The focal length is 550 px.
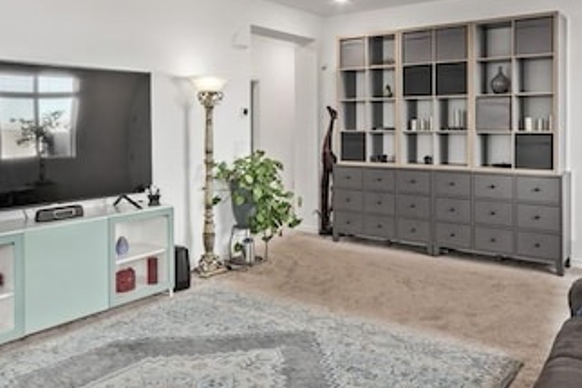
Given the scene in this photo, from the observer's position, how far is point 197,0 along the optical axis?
4.74 meters

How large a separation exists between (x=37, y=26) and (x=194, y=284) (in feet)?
7.56

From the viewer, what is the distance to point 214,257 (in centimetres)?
490

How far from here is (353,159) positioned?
618cm

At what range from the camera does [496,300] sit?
4175 millimetres

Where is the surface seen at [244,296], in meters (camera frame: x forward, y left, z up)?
(4.20, 0.35, -0.75)

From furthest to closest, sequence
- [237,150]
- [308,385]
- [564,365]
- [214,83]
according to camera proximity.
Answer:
[237,150], [214,83], [308,385], [564,365]

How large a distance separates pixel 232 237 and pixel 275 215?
51 centimetres

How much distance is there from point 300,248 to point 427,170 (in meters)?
1.53

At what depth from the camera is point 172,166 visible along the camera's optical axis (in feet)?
15.3

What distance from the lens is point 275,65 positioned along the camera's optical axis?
678 cm

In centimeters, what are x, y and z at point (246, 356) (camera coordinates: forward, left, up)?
(314, 25, -88)

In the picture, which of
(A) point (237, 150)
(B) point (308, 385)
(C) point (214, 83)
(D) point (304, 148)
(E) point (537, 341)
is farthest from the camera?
(D) point (304, 148)

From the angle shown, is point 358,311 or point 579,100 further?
point 579,100

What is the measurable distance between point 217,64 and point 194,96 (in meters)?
0.44

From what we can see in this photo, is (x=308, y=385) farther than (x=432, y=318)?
No

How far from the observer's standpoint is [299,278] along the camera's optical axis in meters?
4.72

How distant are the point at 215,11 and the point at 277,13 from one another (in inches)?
38.5

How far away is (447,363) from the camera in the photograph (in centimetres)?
306

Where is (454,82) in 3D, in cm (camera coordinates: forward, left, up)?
(538, -162, 113)

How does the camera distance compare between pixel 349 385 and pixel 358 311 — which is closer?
pixel 349 385

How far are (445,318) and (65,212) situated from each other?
8.58 ft

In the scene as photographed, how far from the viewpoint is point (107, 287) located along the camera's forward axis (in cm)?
375
